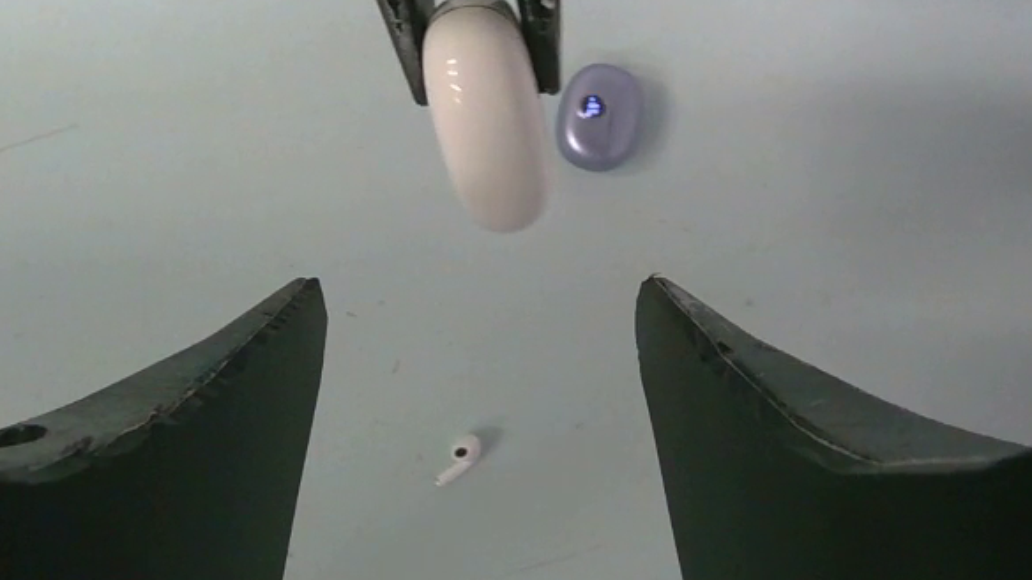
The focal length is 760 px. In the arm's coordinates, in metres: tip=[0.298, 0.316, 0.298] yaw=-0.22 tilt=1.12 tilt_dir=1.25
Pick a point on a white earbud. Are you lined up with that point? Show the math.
White earbud: pixel (469, 446)
Spot straight below the gripper: (383, 348)
Error right in the image ≈ 0.046 m
Error up in the image ≈ -0.051 m
Image right, in the arm's axes = (cos(yaw), sin(yaw)) = (cos(-0.22), sin(-0.22)) = (0.976, -0.218)
Image up, in the arm's axes = (-sin(yaw), cos(yaw)) = (0.218, 0.976)
Move = error right × image right + error up × image up = 0.046 × (0.976, -0.218) + (-0.051) × (0.218, 0.976) = (0.034, -0.060) m
New position = tip + move = (0.298, 0.316) + (0.034, -0.060) = (0.332, 0.256) m
Length of the move = √(0.034² + (-0.060)²) = 0.069 m
Lined up (within 0.02 m)? 0.069 ≥ 0.02, so no
